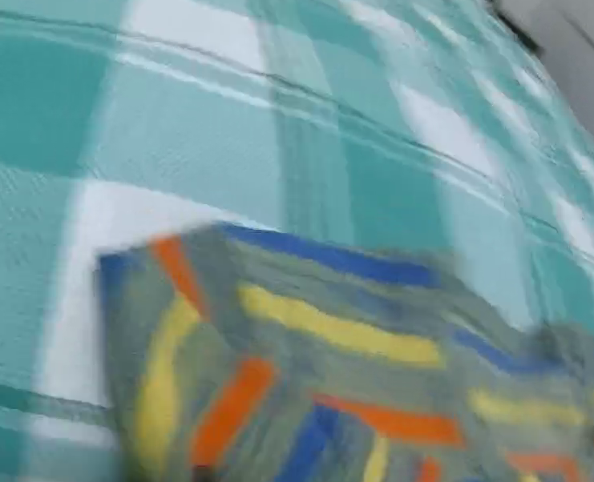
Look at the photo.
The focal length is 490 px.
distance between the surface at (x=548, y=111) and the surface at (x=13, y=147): 68.9 centimeters.
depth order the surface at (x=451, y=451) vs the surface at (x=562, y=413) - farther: The surface at (x=562, y=413).
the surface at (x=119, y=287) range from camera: 12.5 centimeters.
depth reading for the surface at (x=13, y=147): 13.8 centimeters.
